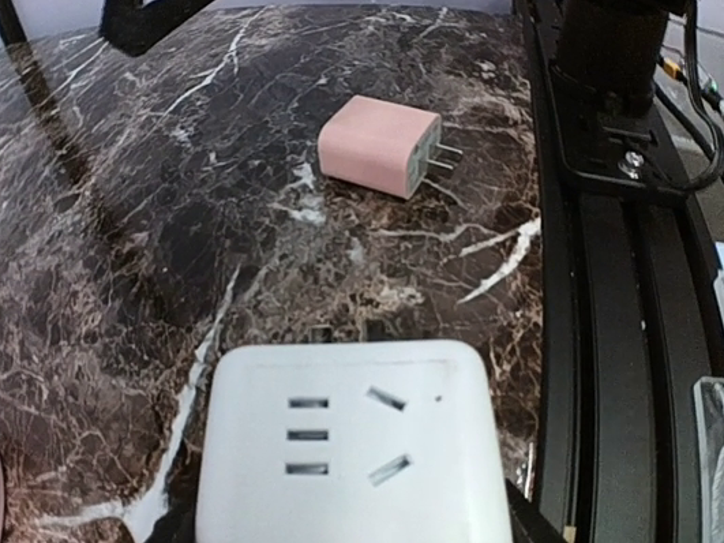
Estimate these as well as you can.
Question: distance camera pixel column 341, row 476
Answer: 7.4 cm.

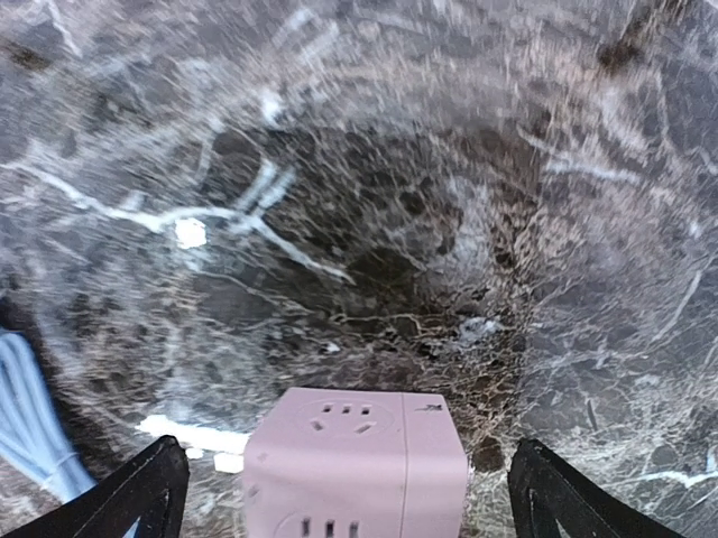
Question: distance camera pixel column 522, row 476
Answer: 8.6 cm.

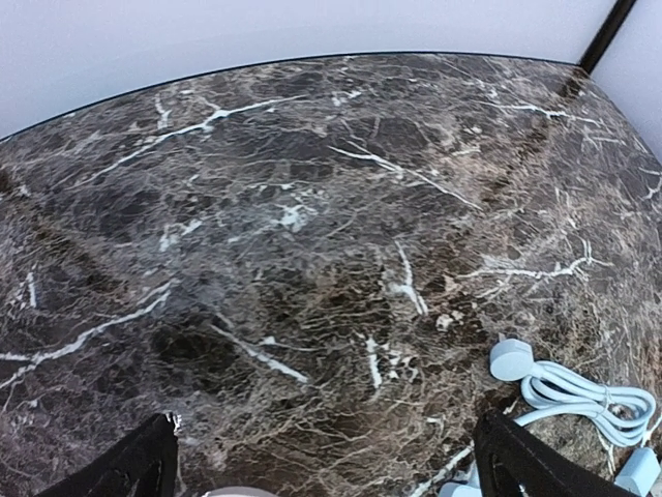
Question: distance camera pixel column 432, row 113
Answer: 40.4 cm.

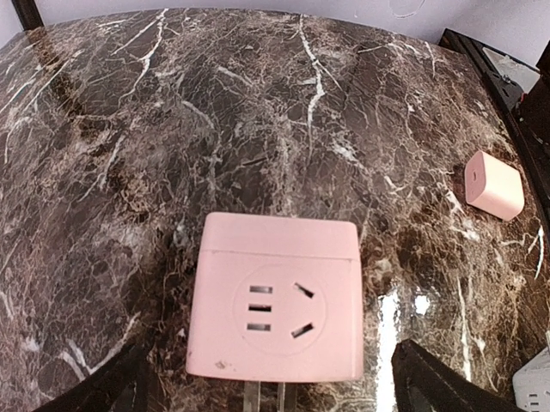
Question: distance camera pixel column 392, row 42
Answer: 29.4 cm.

